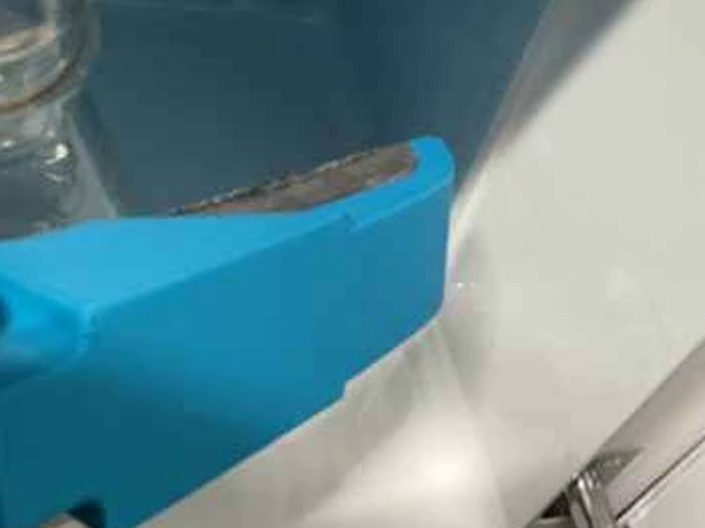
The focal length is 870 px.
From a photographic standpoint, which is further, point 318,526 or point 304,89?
point 304,89

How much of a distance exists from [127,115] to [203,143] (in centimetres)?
2.5

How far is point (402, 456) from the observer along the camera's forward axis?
0.228m

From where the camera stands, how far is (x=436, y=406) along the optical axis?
238mm

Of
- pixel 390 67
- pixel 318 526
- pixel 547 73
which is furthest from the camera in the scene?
pixel 390 67

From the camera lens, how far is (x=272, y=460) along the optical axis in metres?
0.220

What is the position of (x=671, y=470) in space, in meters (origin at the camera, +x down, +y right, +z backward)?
(0.043, 0.066, -0.175)

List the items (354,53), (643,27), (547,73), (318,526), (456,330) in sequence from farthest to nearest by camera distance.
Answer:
(354,53) → (456,330) → (318,526) → (547,73) → (643,27)

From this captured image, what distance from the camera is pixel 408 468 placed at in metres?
0.227

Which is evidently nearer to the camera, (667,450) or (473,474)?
(667,450)

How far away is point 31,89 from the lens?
4.59 inches

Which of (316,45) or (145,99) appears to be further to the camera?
(316,45)

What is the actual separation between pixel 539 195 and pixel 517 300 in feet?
0.088

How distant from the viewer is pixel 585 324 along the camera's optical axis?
0.180 m

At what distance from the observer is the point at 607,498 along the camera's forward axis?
0.192 meters

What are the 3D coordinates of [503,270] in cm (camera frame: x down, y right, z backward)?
(0.1, 3.7, -21.2)

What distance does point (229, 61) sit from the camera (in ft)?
1.020

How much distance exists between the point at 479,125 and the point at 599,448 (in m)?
0.087

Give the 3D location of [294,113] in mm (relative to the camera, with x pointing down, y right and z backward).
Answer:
(-51, -19, -301)

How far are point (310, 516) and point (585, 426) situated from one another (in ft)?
0.238

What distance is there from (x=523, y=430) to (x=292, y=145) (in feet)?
0.431

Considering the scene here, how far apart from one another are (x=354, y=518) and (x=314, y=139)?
13.2 centimetres

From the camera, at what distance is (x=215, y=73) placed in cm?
30.6
